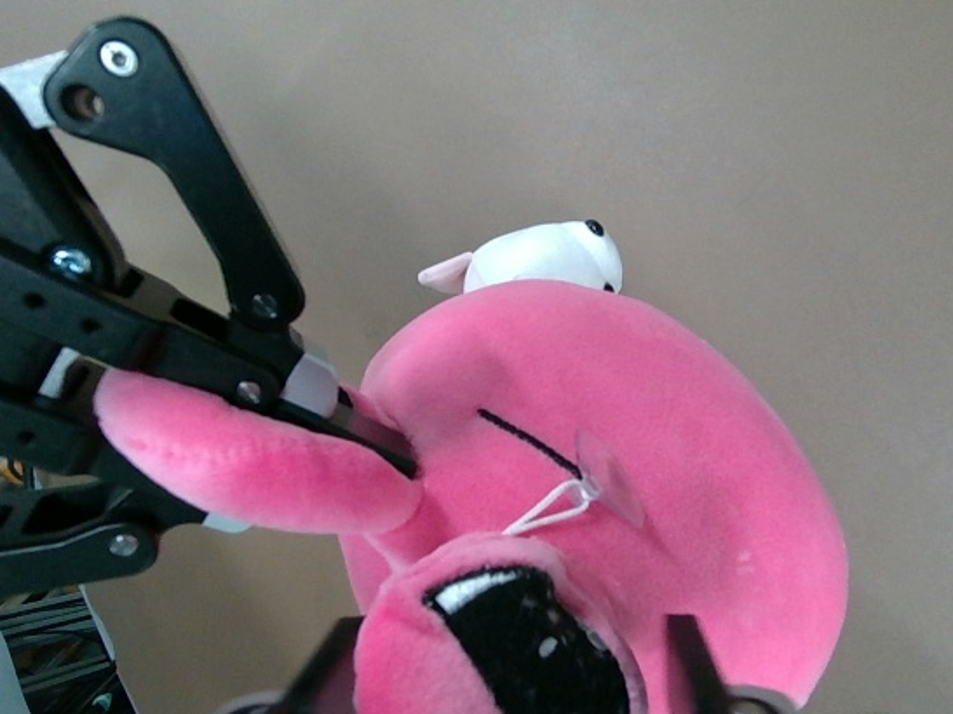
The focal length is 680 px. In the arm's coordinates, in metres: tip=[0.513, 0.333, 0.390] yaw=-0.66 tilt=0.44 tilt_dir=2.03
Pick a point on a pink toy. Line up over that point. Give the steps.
Pink toy: pixel (513, 692)
Where the gripper would land: (517, 639)
Error right in the picture ≈ 0.013 m
Error up in the picture ≈ -0.001 m
Picture right, in the arm's axes = (cos(yaw), sin(yaw)) = (cos(-0.66), sin(-0.66)) = (0.790, -0.613)
Picture up, in the arm's axes = (-sin(yaw), cos(yaw)) = (0.613, 0.790)
Move = error right × picture right + error up × picture up = 0.013 × (0.790, -0.613) + (-0.001) × (0.613, 0.790) = (0.010, -0.009) m
Goal = tip + move = (0.513, 0.333) + (0.010, -0.009) = (0.523, 0.324) m
Length of the move = √(0.010² + (-0.009)²) = 0.013 m
Lined up before the move (within 0.02 m)? 0.013 < 0.02, so yes
